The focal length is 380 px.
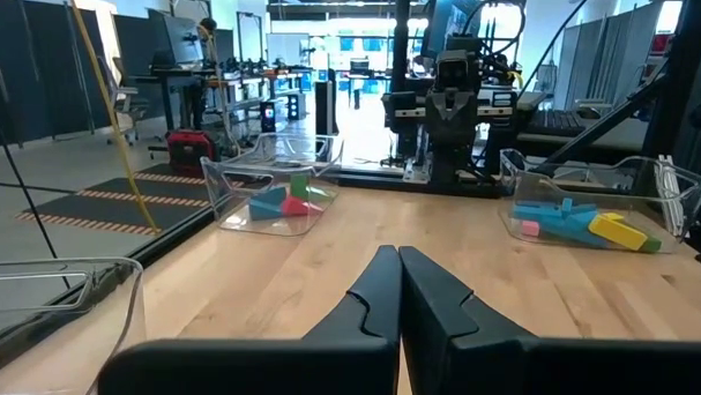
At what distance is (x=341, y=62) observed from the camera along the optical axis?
178.87 inches

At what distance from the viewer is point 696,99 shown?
2.007 ft

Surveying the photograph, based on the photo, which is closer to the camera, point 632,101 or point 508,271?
point 508,271

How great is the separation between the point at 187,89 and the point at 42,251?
245.6cm

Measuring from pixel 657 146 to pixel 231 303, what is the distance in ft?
2.510

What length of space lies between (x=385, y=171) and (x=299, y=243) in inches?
13.83

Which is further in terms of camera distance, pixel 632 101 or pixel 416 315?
pixel 632 101

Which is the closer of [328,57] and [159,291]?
[159,291]

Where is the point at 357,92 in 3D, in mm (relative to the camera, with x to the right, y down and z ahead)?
(82, -1190, 4299)

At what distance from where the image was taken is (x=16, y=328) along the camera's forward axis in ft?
1.092

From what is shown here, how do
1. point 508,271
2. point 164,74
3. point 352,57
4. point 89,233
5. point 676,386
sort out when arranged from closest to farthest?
point 676,386
point 508,271
point 89,233
point 164,74
point 352,57

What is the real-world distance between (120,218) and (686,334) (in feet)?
10.514

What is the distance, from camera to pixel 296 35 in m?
4.532

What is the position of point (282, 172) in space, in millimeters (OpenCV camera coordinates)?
(-105, -38, 585)

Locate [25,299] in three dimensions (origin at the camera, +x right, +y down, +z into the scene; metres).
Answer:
(-0.251, 0.079, 0.292)

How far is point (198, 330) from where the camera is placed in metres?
0.360

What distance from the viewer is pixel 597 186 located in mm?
775

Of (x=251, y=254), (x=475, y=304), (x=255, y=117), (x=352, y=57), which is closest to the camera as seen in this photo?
(x=475, y=304)

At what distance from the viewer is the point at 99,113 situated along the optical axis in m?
4.939

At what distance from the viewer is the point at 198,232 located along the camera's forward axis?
0.570 meters

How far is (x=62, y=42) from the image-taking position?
176.38 inches

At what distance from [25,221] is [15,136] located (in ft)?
6.511

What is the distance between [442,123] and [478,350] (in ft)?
1.680
